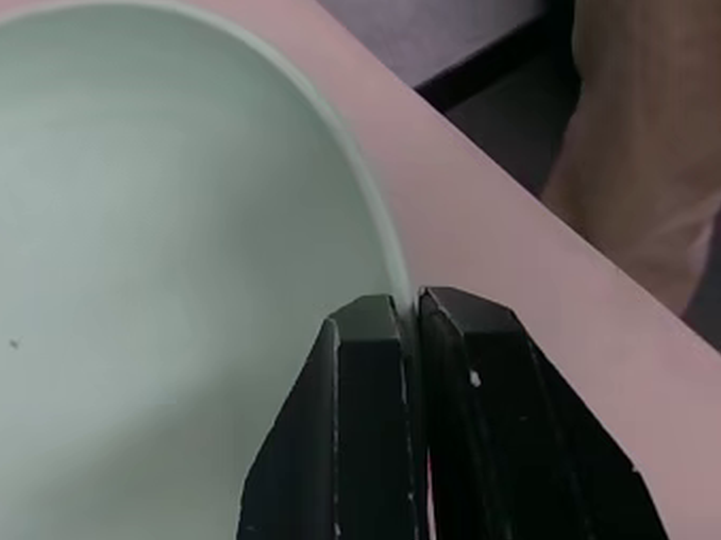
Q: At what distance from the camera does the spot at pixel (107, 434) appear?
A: 13.6 cm from the camera.
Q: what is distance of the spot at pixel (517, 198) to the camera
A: Its depth is about 21.5 cm.
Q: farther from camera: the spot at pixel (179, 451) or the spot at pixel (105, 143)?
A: The spot at pixel (105, 143) is the farther one.
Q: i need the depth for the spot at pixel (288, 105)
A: It's 12.6 cm away.
